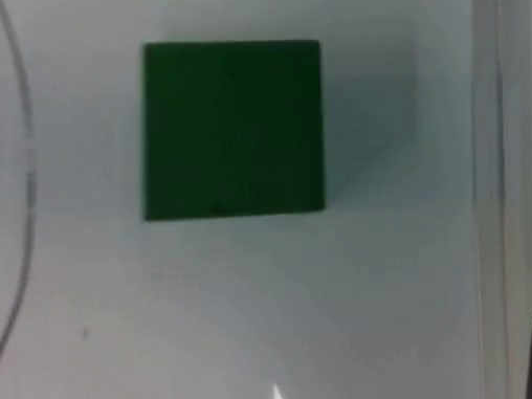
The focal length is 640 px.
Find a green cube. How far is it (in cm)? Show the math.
Pixel: (234, 118)
Edges: (144, 132), (321, 129)
Span in the image = sqrt((321 - 144)^2 + (132 - 129)^2) = 177 px
Physical span: about 5.0 cm
Distance = focal length * physical span / span in the image = 640 * 5.0 / 177 = 18.1 cm
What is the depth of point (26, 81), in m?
0.233
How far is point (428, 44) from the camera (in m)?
0.243
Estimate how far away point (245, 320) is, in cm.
22.5
